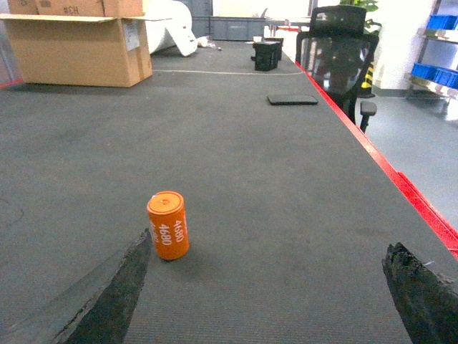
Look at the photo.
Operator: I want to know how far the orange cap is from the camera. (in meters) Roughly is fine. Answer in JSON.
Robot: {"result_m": 0.34}
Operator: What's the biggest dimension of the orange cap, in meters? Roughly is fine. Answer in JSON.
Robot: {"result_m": 0.09}
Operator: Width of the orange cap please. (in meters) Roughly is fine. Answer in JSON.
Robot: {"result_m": 0.04}
